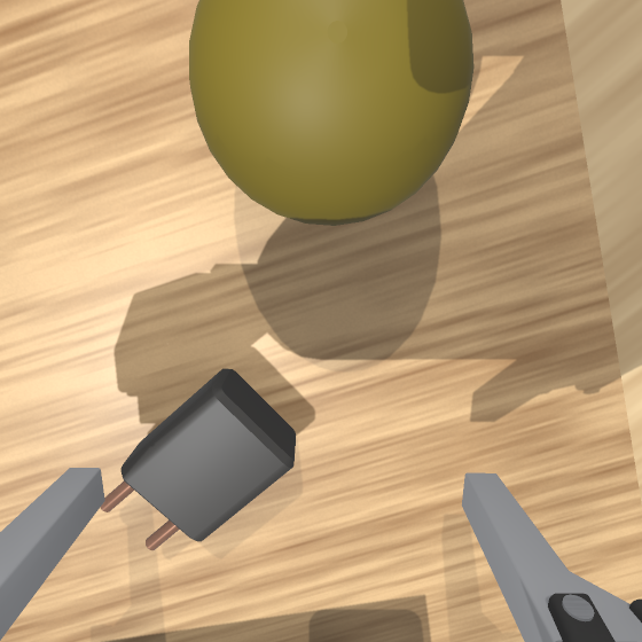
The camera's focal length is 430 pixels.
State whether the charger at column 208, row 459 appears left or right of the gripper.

That's left.

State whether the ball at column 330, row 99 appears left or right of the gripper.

That's right.

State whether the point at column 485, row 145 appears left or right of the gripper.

That's right.

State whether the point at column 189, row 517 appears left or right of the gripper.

That's left.

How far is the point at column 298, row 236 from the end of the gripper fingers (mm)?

70 millimeters in a straight line.

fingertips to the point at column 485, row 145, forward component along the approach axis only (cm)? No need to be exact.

Close to 3 centimeters.

